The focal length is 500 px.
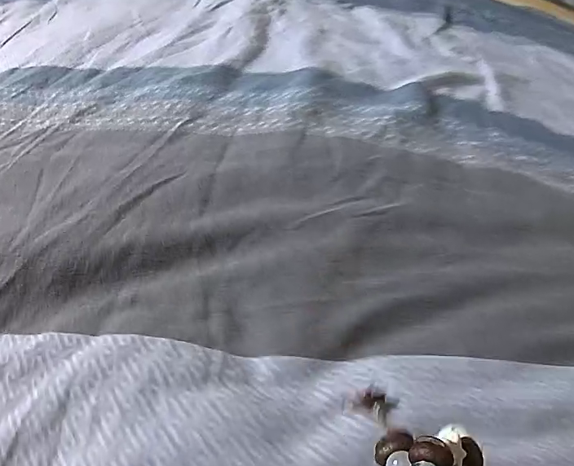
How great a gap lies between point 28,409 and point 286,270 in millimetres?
114

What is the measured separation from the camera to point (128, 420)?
5.88 inches

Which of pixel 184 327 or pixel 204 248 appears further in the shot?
pixel 204 248

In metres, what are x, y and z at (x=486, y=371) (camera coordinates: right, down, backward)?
(0.074, 0.051, -0.172)

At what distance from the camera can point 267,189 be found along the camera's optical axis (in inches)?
9.85

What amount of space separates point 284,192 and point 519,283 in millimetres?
121

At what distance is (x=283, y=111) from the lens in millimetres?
323

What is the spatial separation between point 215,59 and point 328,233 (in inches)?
9.44

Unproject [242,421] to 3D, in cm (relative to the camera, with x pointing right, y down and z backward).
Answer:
(-1.6, 5.8, -15.1)

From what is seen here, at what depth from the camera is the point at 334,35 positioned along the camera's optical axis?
48.1 cm

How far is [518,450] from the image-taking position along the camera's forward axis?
0.145 m

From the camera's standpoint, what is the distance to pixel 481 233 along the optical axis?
239 millimetres

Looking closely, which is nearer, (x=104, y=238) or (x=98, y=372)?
(x=98, y=372)

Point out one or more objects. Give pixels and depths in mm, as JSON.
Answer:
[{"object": "striped bedspread", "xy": [317, 193], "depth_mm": 251}]

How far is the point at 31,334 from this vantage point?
0.573 feet

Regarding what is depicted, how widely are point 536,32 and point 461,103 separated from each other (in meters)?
0.485

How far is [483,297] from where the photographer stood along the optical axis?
0.203m

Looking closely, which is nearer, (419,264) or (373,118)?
(419,264)
